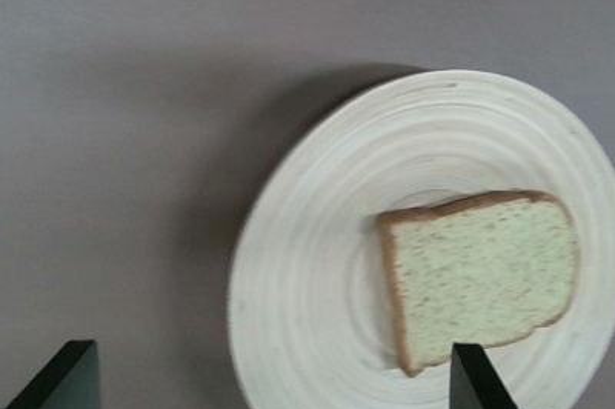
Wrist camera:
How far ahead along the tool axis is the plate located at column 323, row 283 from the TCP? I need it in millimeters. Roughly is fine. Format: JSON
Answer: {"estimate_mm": 239}
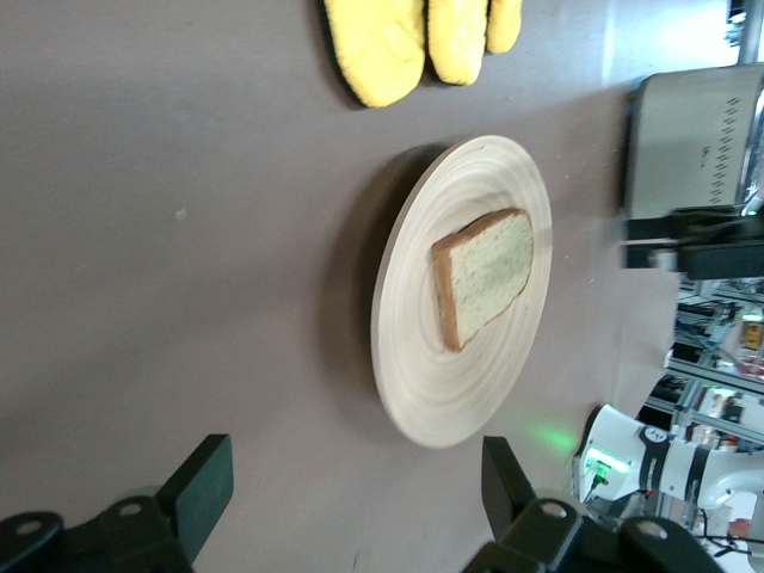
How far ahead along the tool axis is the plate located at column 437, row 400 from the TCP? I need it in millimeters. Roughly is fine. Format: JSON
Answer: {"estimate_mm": 284}
